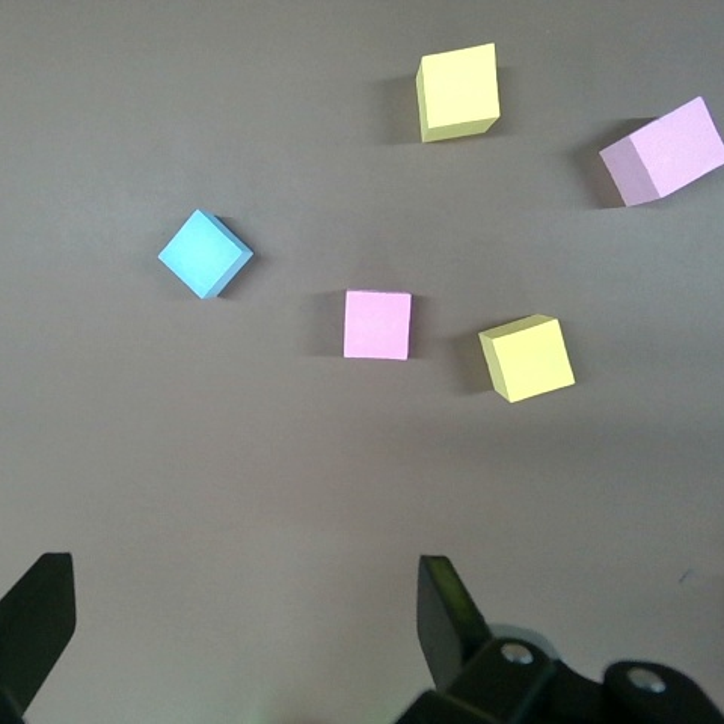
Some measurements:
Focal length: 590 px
Horizontally in the image, the pink matte foam cube at (674, 150) is, relative to the pink block at (376, 315), to the right.
Which way the light blue block at (205, 255) moves to reach the yellow block at (456, 82), left or right in the image: right.
In image terms, the vertical direction the pink block at (376, 315) must move to reach the pink matte foam cube at (674, 150) is up.
